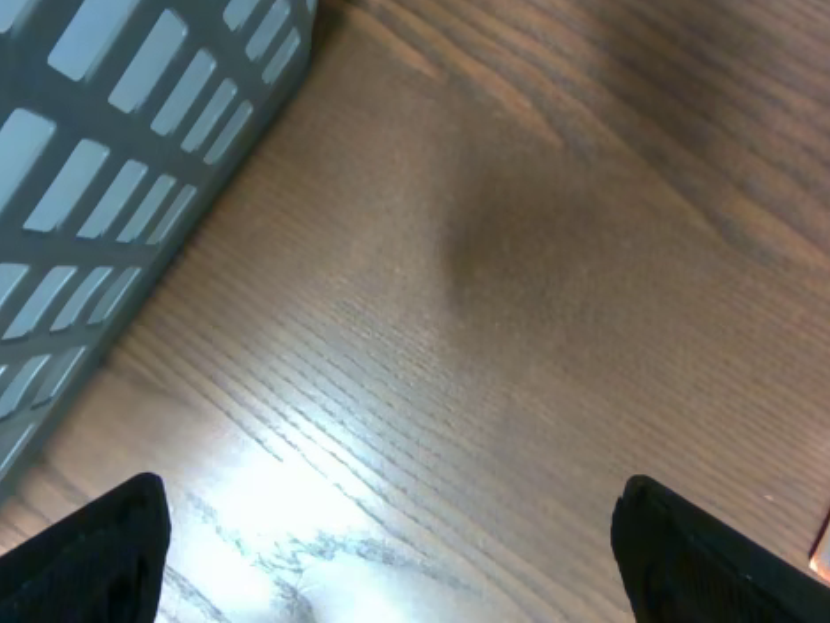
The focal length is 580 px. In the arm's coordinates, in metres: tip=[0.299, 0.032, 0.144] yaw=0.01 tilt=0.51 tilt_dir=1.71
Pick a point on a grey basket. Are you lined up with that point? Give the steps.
Grey basket: at (46, 115)
Spot straight below the gripper: (407, 399)
Gap right in the image: about -0.072 m
Gap up in the image: about 0.074 m
Image right, in the arm's axes = (cos(yaw), sin(yaw)) = (cos(0.01), sin(0.01)) = (1.000, 0.010)
Image up, in the arm's axes = (-sin(yaw), cos(yaw)) = (-0.010, 1.000)
Move = gap right * image right + gap up * image up = -0.072 * (1.000, 0.010) + 0.074 * (-0.010, 1.000) = (-0.073, 0.073) m
Target = tip + move = (0.299, 0.032) + (-0.073, 0.073) = (0.226, 0.105) m
Length of the move = sqrt((-0.073)^2 + 0.073^2) = 0.103 m
Lined up (within 0.02 m)? 0.103 >= 0.02, so no
